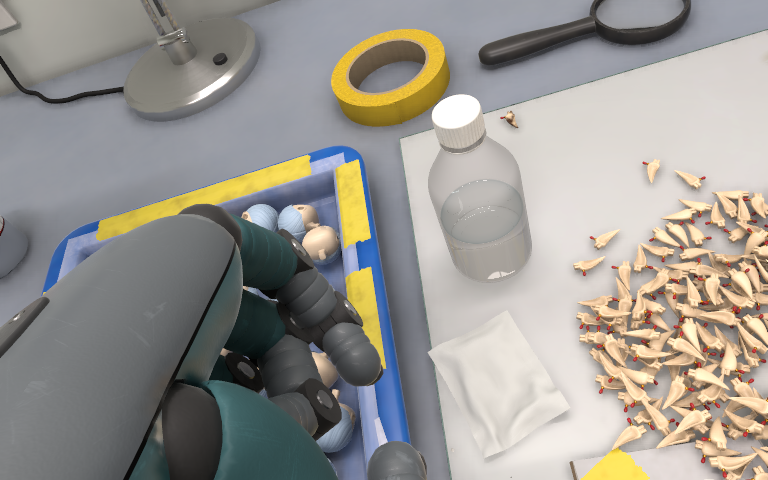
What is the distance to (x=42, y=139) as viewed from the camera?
28.79 inches

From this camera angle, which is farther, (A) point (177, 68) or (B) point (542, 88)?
(A) point (177, 68)

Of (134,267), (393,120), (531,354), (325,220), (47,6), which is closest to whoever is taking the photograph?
(134,267)

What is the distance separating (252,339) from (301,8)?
654mm

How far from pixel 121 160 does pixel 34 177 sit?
0.12m

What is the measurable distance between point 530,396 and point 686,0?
38.7cm

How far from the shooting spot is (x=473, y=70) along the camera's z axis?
1.900 feet

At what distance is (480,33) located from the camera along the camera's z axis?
0.61m

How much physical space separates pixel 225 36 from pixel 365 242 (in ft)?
1.32

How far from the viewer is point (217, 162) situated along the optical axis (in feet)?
1.99

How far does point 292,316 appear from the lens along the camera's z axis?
18.5 cm

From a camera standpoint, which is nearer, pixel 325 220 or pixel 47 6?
pixel 325 220

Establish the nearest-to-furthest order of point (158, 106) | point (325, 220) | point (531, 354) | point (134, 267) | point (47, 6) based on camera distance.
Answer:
point (134, 267)
point (531, 354)
point (325, 220)
point (158, 106)
point (47, 6)

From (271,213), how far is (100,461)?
43.0 centimetres

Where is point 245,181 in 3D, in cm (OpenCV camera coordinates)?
(-11.8, -5.0, 52.0)

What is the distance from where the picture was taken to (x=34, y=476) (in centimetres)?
7.1

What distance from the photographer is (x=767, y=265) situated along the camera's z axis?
37.5 cm

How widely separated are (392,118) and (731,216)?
28.7 cm

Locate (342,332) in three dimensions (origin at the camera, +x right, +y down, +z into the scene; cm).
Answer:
(-1.3, 2.8, 18.5)

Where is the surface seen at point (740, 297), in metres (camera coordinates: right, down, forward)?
(0.213, 0.034, 0.365)

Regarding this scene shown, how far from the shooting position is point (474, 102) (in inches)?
13.39

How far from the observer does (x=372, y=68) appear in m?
0.62

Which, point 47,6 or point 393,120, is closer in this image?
point 393,120
